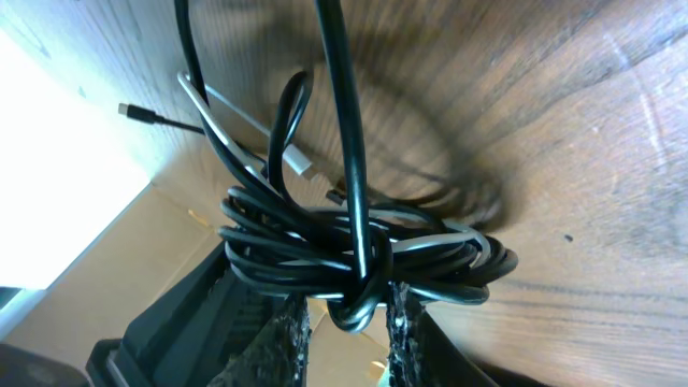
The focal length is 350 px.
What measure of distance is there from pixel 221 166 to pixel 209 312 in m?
0.225

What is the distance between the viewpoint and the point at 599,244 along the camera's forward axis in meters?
0.123

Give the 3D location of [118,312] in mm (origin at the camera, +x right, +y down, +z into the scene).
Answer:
(-547, 296, 851)

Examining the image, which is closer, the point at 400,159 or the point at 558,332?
the point at 400,159

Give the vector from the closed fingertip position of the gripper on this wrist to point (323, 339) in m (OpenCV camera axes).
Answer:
(-0.048, 0.364, 0.849)

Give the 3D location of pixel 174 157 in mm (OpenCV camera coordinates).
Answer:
(-231, -48, 484)

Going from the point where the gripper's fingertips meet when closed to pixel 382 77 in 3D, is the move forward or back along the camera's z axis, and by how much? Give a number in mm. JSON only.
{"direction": "forward", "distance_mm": 24}

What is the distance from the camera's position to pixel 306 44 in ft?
0.418

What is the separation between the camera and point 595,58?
0.075m

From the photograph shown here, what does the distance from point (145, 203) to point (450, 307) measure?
0.884 m

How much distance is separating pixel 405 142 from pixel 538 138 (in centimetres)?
5.1

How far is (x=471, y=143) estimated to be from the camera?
0.119 m

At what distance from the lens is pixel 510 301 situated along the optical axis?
0.686 ft

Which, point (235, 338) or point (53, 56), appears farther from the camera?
point (53, 56)

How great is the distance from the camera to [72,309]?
0.830m

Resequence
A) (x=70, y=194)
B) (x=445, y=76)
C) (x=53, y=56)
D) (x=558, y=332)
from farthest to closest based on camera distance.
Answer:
(x=70, y=194)
(x=53, y=56)
(x=558, y=332)
(x=445, y=76)

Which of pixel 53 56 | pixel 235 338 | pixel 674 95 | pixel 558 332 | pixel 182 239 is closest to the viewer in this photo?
pixel 674 95

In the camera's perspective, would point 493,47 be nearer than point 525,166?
Yes

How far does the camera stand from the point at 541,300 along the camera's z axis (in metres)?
0.184

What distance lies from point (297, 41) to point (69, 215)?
0.875 m

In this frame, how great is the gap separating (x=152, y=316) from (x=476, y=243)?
0.487 ft

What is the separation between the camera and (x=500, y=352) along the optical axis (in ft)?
1.020

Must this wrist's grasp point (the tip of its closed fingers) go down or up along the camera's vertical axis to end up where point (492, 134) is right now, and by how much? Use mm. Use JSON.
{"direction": "up", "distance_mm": 53}

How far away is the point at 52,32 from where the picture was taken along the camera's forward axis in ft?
1.063

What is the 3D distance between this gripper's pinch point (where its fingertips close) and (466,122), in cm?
7.3

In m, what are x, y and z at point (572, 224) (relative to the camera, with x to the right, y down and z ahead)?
(0.082, 0.011, 0.122)

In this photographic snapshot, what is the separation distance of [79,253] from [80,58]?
71.2 centimetres
